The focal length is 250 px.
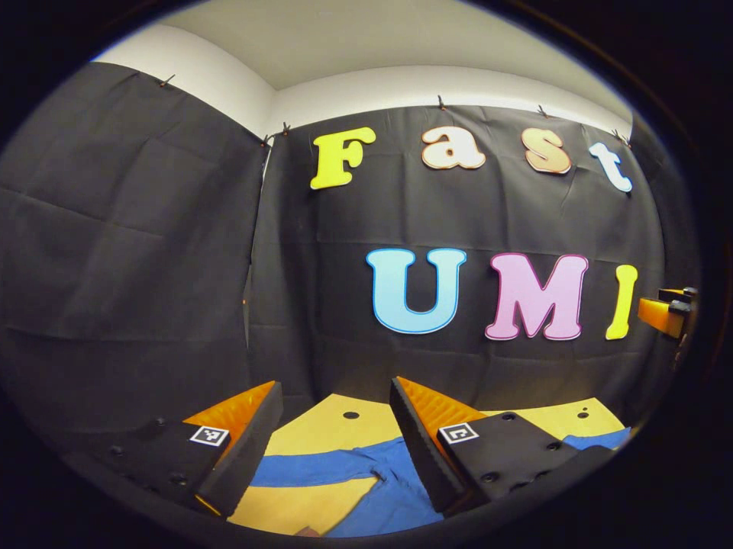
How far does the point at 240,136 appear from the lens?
33.86 inches

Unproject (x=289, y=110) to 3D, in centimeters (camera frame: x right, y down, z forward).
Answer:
(-40.4, -109.6, 107.1)

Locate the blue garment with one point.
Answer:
[396,499]

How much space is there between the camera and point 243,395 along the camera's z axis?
0.107 meters

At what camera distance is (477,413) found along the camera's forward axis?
0.088 m

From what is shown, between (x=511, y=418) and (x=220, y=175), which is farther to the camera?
(x=220, y=175)

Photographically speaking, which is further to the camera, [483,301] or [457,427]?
[483,301]

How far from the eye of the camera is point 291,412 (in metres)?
0.854

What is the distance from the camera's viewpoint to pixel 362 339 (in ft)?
2.654

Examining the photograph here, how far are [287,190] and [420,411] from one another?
3.524 feet

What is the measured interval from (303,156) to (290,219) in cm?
35.1

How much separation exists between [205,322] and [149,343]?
232 millimetres

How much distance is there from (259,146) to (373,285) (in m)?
0.951

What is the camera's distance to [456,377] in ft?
2.288

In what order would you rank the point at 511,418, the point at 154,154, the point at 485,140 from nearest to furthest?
the point at 511,418 → the point at 154,154 → the point at 485,140

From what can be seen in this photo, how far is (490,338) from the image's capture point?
0.674 meters

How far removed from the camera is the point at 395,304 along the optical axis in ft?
2.545

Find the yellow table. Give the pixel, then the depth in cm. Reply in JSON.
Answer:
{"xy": [333, 427], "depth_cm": 57.3}

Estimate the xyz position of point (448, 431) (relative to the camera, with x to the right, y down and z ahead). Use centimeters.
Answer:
(3.4, 6.6, 7.1)
